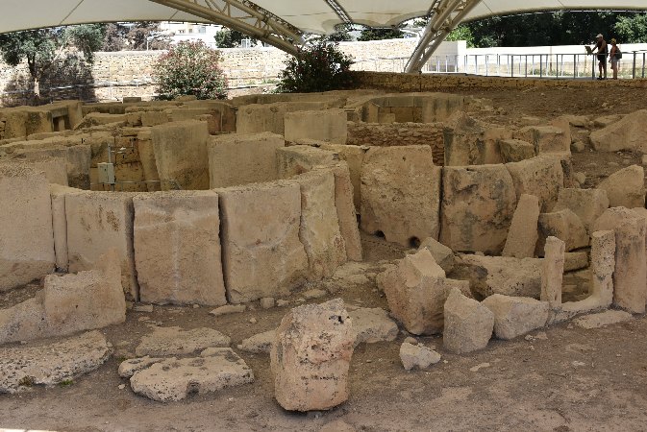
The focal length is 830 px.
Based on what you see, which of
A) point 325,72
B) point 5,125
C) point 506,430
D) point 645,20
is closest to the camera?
point 506,430

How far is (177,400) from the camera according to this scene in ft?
17.1

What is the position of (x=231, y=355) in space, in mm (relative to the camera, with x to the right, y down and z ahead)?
(-639, 968, 5750)

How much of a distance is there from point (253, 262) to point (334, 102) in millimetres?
7714

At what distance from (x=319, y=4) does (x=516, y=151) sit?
14.6m

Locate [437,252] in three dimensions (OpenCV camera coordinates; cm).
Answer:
(101, 32, 731)

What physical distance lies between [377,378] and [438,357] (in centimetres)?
47

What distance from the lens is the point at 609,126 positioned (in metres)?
10.3

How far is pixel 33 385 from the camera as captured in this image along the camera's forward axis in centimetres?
544

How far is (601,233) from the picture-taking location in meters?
6.33

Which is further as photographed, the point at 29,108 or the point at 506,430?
the point at 29,108

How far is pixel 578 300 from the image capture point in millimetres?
6625

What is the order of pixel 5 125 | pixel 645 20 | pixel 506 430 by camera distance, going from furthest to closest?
1. pixel 645 20
2. pixel 5 125
3. pixel 506 430

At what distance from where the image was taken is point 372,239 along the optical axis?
8469 mm

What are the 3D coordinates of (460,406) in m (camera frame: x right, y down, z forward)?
(0.84, 1.16, 5.07)

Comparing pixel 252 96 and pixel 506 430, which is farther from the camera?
pixel 252 96

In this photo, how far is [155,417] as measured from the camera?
5.04 m

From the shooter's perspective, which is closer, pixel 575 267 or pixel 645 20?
pixel 575 267

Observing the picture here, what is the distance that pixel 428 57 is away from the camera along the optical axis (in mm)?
24953

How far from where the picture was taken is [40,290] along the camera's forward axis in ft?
20.9

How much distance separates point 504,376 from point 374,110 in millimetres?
9133

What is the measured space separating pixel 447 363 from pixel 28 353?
2.88 metres

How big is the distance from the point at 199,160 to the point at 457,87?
8439mm
